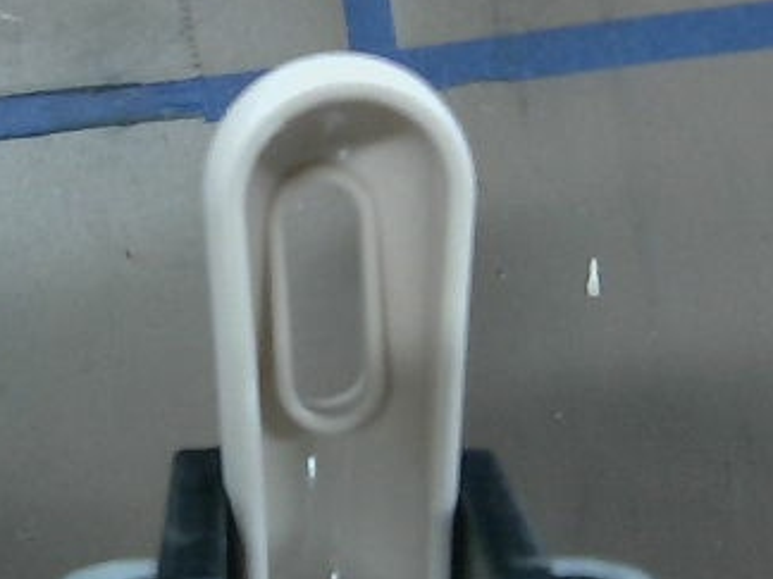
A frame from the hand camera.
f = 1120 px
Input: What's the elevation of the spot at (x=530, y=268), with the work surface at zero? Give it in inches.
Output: About 0.0 in.
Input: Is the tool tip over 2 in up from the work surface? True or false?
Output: True.
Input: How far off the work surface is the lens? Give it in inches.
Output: About 9.3 in.
